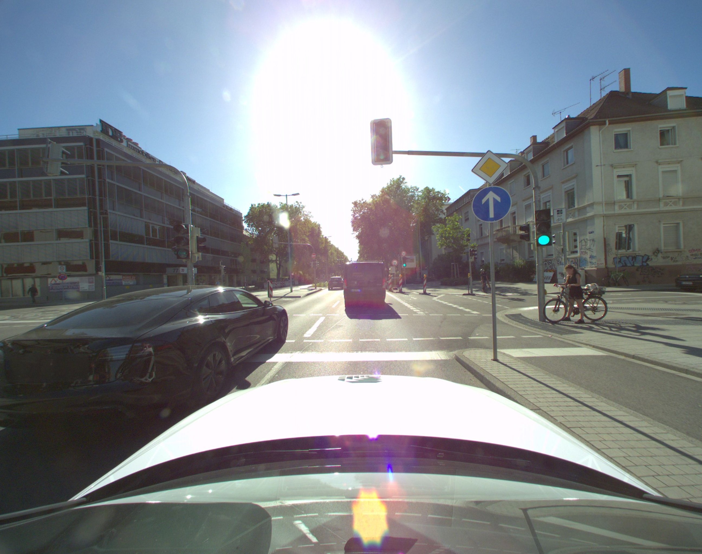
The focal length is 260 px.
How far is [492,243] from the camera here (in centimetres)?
3347

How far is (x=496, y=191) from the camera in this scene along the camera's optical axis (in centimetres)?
432

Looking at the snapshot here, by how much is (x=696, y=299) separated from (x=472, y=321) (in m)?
11.8

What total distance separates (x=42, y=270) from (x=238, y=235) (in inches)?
1321

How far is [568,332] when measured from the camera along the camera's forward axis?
259 inches

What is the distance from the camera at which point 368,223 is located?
47.5 m

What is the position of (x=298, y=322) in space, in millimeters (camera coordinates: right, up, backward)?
(-1946, -1560, -8860)

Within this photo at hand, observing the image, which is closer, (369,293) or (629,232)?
(369,293)

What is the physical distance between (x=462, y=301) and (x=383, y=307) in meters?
4.64

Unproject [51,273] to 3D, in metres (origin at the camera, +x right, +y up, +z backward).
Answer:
(-31.53, 0.17, -27.17)

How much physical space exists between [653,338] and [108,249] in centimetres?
3993

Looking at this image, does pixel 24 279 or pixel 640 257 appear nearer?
pixel 640 257

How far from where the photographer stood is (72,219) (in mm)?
26993

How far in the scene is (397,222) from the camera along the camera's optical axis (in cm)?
5190

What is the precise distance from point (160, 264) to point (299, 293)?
2596cm

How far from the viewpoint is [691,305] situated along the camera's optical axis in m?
10.1

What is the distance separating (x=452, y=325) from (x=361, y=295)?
515cm

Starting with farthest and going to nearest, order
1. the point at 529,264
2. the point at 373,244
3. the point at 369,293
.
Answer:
the point at 373,244, the point at 529,264, the point at 369,293

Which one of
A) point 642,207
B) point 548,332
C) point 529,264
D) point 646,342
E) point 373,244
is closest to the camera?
point 646,342

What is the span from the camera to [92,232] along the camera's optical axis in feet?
89.3

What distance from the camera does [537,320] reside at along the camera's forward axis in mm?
8349

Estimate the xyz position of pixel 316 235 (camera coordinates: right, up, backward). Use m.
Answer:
(-11.65, 11.66, -76.81)

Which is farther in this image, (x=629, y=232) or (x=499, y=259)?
(x=499, y=259)
